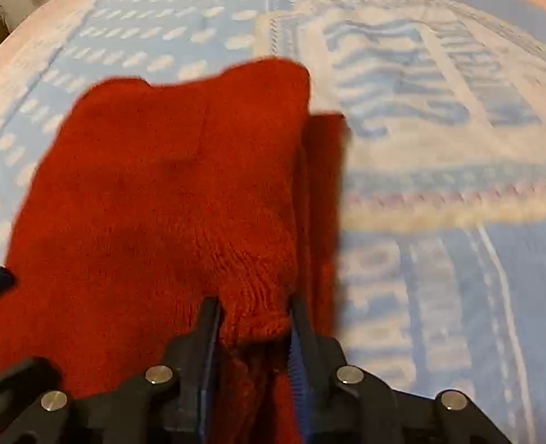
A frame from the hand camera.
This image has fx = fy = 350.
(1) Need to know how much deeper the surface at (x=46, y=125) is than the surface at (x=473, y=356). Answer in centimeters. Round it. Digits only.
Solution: 20
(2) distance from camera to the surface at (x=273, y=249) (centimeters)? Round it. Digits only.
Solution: 13
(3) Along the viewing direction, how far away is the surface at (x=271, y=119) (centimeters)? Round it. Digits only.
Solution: 17
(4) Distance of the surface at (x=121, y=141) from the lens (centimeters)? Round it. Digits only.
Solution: 19
